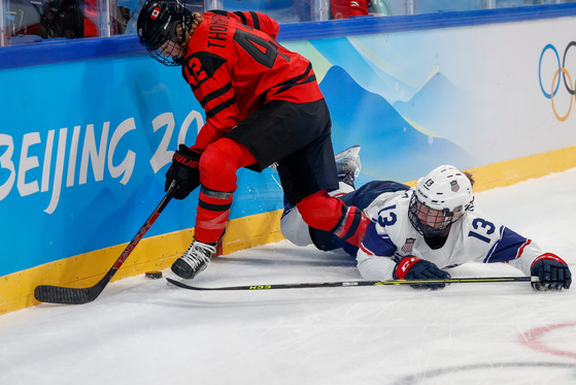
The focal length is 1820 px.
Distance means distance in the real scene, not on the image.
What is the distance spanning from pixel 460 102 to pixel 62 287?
497 centimetres

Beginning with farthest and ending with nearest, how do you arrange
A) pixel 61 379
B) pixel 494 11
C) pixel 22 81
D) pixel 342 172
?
pixel 494 11
pixel 342 172
pixel 22 81
pixel 61 379

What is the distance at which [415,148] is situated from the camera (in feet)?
35.1

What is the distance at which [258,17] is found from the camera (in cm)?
788

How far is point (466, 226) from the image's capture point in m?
6.97

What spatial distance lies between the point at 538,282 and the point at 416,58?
4244 mm

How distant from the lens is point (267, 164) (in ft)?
23.3

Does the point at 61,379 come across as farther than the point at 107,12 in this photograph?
No

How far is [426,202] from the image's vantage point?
6.64 meters

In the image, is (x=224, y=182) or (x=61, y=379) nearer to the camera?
(x=61, y=379)

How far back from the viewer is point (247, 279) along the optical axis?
7.59 m

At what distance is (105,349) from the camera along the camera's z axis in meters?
5.73

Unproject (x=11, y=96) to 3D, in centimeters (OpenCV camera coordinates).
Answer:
(-100, -35, 659)

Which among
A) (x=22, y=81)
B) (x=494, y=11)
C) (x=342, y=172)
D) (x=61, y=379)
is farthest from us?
(x=494, y=11)

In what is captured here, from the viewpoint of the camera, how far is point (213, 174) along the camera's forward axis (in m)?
6.90

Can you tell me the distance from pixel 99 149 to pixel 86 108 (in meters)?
0.21

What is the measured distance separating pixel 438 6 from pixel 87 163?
14.6ft

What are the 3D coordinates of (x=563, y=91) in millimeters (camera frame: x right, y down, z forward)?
(1944, -714, 12832)

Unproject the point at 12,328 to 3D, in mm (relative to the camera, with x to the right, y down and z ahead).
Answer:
(-943, 466, 6233)

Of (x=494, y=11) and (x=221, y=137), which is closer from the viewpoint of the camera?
(x=221, y=137)

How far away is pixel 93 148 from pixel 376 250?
1.21 metres

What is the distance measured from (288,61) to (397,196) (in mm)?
737

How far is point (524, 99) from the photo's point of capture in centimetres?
1217
